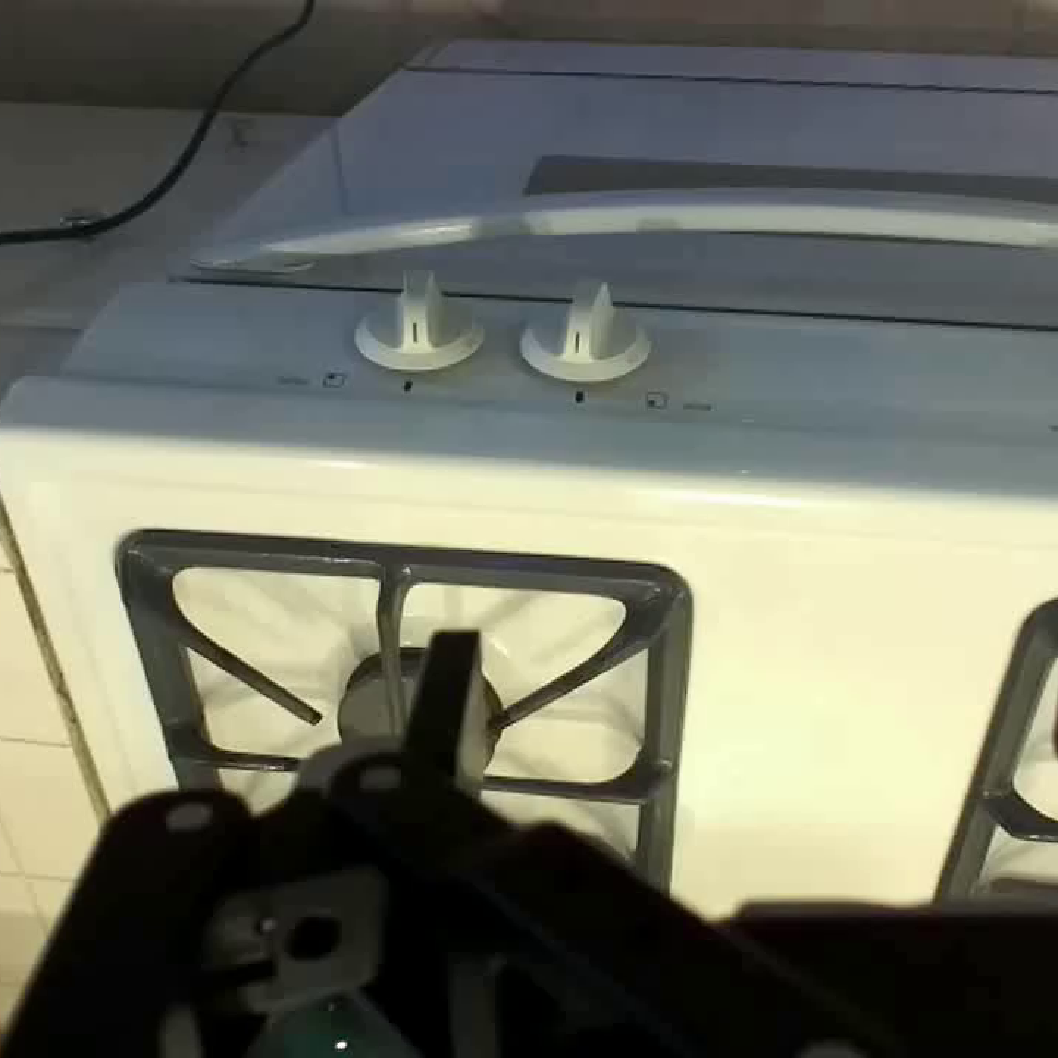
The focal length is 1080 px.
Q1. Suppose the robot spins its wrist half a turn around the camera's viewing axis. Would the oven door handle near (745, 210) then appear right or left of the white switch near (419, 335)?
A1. left

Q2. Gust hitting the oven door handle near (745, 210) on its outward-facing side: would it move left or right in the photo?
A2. left

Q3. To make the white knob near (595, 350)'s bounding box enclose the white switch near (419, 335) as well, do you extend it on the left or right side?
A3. left

